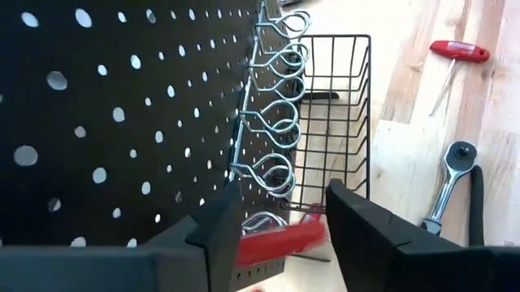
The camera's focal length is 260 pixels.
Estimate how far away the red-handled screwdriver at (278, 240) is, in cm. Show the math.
Physical size ~ 1.3 cm
Endpoints: (275, 231), (283, 255)
Size in the image = sqrt((283 - 275)**2 + (255 - 231)**2) = 25 px
Depth = focal length * physical size / size in the image = 260 * 1.3 / 25 = 13.5 cm
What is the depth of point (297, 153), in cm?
43.2
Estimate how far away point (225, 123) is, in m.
0.191
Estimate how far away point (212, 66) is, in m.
0.173
